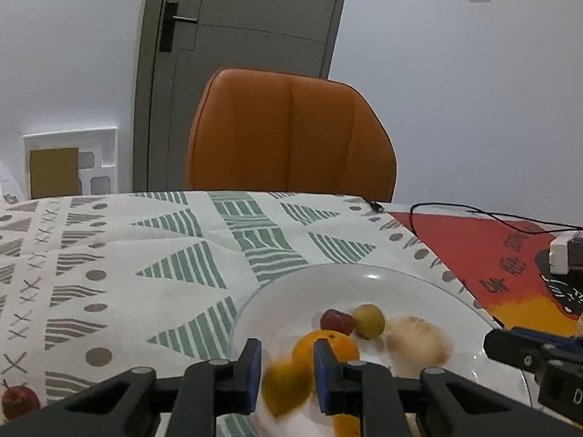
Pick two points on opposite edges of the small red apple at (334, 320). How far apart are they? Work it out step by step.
Actual size ≈ 2.5 cm
Edge pixels: (321, 317), (353, 325)
Apparent size = √((353 − 321)² + (325 − 317)²) = 33 px
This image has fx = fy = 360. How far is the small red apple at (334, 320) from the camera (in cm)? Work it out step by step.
Distance from the camera = focal length × actual size / apparent size = 360 × 2.5 / 33 = 27.3 cm
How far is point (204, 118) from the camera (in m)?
0.591
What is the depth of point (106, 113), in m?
1.330
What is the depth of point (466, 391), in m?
0.081
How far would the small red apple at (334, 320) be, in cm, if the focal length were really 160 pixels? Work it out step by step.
Distance from the camera = focal length × actual size / apparent size = 160 × 2.5 / 33 = 12.1 cm
